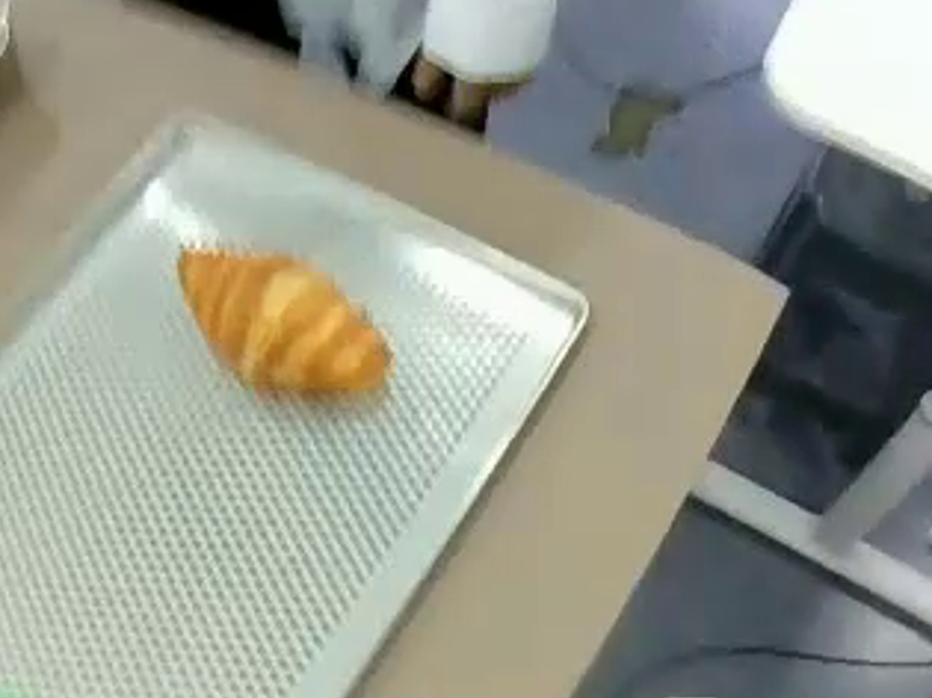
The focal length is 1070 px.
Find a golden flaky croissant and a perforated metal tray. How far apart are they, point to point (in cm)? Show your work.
Golden flaky croissant: at (273, 317), depth ~ 58.4 cm
Perforated metal tray: at (134, 539), depth ~ 58.2 cm
Difference across the image ~ 14.4 cm
Depth difference = 58.4 - 58.2 = 0.2 cm
Straight-line distance = sqrt(difference across the image**2 + depth difference**2) = sqrt(14.4**2 + 0.2**2) = 14.4 cm
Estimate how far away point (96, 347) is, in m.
0.64
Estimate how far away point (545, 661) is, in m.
0.54
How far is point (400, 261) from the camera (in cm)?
64.7
